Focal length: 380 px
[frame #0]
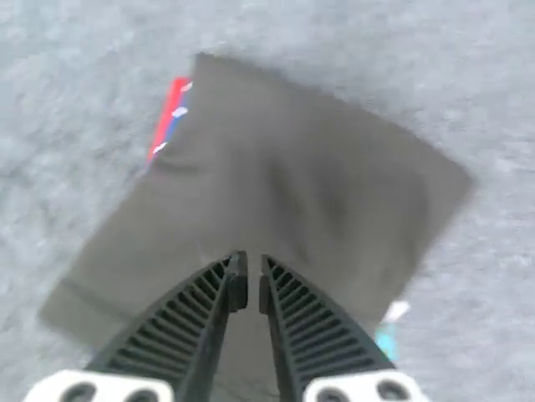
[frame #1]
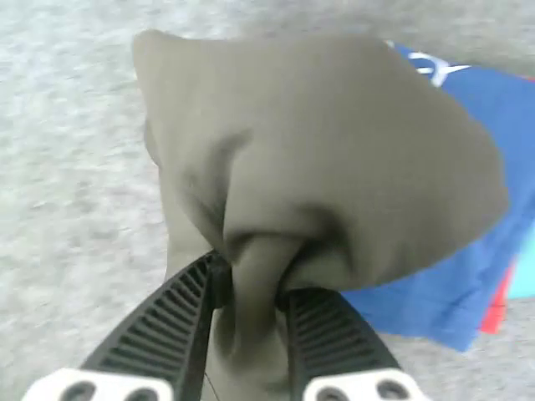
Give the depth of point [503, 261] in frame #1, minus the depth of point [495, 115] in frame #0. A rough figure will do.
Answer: -7 centimeters
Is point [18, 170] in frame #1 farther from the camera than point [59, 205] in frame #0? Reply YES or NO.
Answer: YES
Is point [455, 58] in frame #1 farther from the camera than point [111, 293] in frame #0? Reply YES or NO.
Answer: YES
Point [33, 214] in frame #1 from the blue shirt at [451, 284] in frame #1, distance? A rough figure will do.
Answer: About 30 centimeters
